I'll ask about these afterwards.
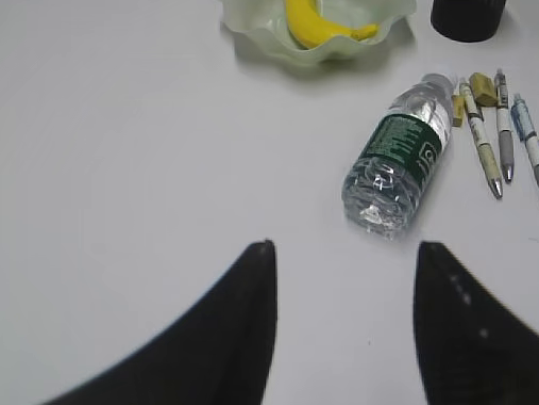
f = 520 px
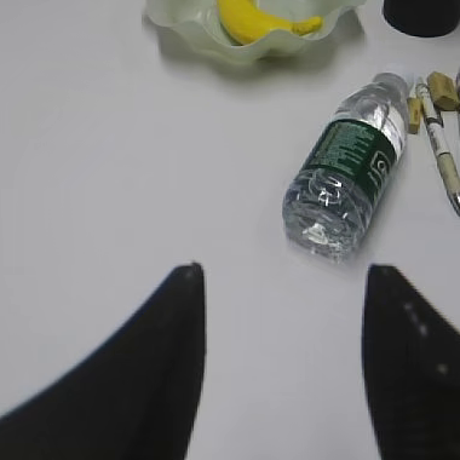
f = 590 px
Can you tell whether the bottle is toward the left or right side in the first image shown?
Right.
